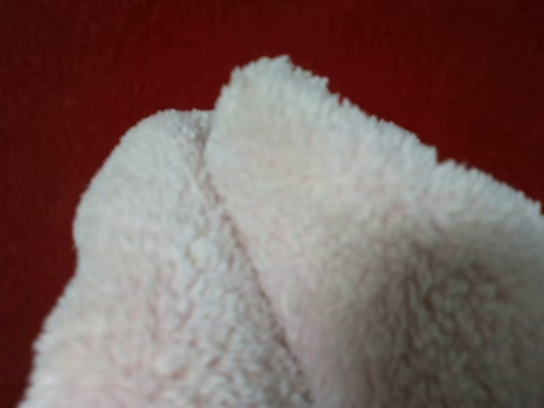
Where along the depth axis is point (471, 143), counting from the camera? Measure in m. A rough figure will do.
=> It's 0.19 m away.
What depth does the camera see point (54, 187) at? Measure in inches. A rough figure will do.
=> It's about 7 in away.
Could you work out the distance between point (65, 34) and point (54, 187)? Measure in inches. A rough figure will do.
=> Straight line: 2 in.
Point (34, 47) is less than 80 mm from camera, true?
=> no
